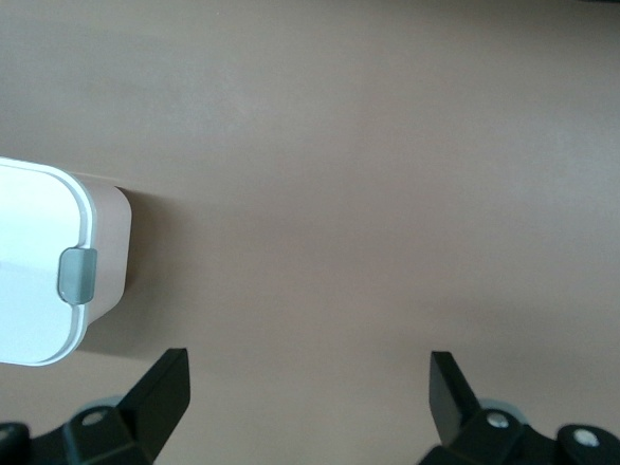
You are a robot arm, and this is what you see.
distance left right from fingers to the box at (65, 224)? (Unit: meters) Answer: 0.298 m to the left, roughly.
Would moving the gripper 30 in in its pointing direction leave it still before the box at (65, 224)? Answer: No.
